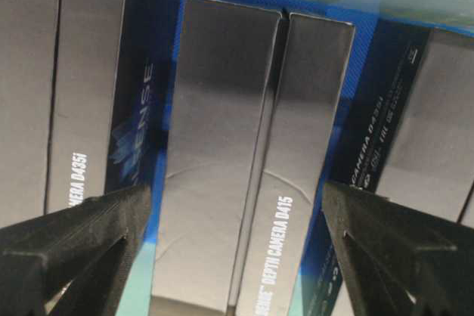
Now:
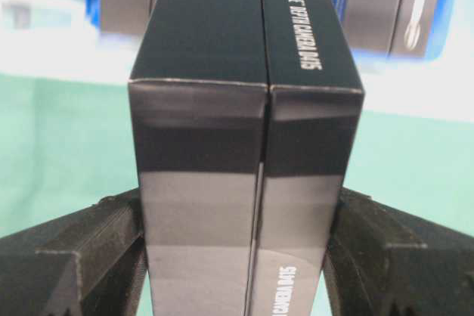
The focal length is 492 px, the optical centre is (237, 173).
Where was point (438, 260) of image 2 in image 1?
on the gripper
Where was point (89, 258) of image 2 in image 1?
on the gripper
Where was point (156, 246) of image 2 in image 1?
moved
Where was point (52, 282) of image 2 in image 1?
on the gripper
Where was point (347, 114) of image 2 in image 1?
moved
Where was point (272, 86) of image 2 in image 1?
moved
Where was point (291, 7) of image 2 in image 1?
out of view
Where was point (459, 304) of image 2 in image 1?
on the gripper
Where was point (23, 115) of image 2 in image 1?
out of view
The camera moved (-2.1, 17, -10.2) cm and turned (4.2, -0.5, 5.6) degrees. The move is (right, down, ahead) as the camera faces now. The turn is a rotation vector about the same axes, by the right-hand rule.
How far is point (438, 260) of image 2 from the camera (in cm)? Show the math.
Same point in image 1: it moves with the camera, so can't triangulate
Depth by eye ≈ 8.7 cm
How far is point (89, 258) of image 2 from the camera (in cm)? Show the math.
Same point in image 1: it moves with the camera, so can't triangulate
Depth by eye ≈ 9.7 cm
